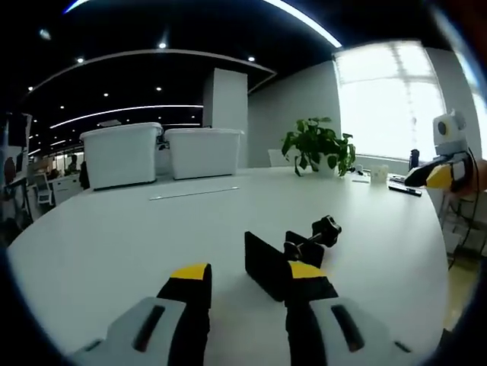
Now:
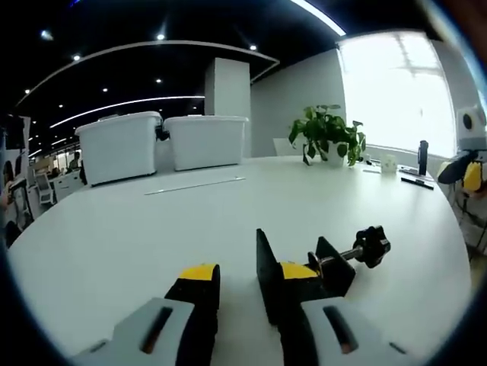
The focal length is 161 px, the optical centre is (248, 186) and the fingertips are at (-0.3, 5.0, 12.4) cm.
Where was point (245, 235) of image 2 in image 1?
[236, 235]
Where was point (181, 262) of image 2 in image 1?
[176, 262]
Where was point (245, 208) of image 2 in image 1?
[237, 214]
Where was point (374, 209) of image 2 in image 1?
[360, 216]
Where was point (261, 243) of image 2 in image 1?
[249, 243]
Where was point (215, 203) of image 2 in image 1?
[211, 209]
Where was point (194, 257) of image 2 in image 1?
[187, 258]
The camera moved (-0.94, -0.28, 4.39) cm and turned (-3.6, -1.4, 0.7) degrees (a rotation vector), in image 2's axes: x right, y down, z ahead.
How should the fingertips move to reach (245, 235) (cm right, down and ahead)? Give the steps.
Same point in image 1: (236, 235)
Lens distortion: too large to triangulate
Estimated depth ≈ 19.5 cm
Right of the camera ≈ -0.4 cm
Down from the camera ≈ 6.1 cm
Offset = (right, down, depth) - fingertips = (-0.4, 6.1, 19.5) - (-0.3, 5.0, 12.4) = (-0.1, 1.1, 7.1) cm
Between the fingers? no
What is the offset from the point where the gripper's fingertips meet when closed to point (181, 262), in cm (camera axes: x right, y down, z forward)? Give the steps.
Same point in image 1: (176, 262)
Lens distortion: too large to triangulate
Estimated depth ≈ 14.0 cm
Right of the camera ≈ -6.8 cm
Down from the camera ≈ 7.8 cm
Offset = (right, down, depth) - fingertips = (-6.8, 7.8, 14.0) - (-0.3, 5.0, 12.4) = (-6.5, 2.8, 1.6) cm
Between the fingers? no
